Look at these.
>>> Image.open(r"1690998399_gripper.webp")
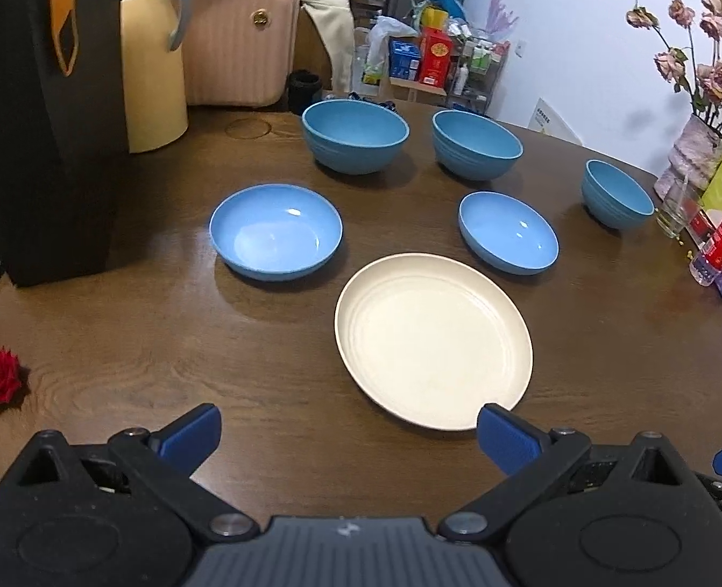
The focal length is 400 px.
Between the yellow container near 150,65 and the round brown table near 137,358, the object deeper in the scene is the yellow container.
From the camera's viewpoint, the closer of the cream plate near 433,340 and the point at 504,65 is the cream plate near 433,340.
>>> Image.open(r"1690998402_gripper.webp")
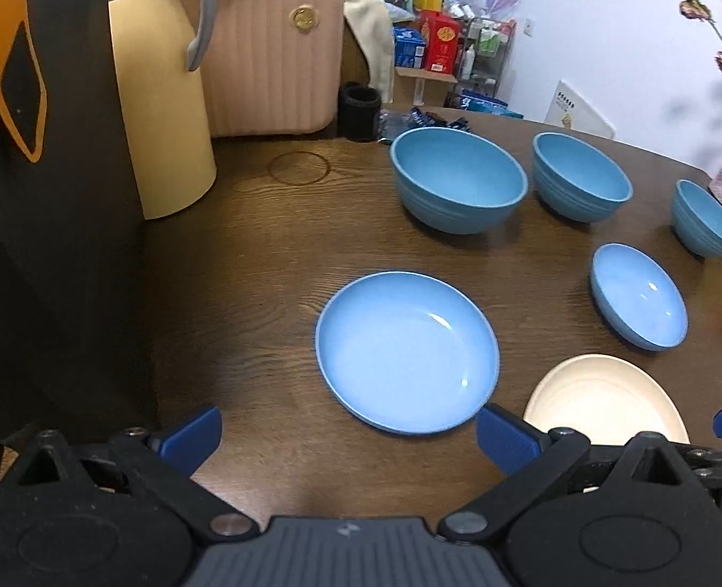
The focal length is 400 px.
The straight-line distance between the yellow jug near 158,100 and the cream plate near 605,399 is 512 mm.
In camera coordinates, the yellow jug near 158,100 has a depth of 326 mm.
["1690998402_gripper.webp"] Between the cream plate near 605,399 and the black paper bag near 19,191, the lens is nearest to the black paper bag.
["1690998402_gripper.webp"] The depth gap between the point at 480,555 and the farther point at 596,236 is 435 mm.
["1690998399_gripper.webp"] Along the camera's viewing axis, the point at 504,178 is 651 mm out.
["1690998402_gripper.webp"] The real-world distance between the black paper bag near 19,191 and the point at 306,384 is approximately 252 mm.
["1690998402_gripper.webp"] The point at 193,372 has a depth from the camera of 315 mm.
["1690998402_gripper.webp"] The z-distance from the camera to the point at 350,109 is 511 mm.
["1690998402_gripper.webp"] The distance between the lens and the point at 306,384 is 319 mm.
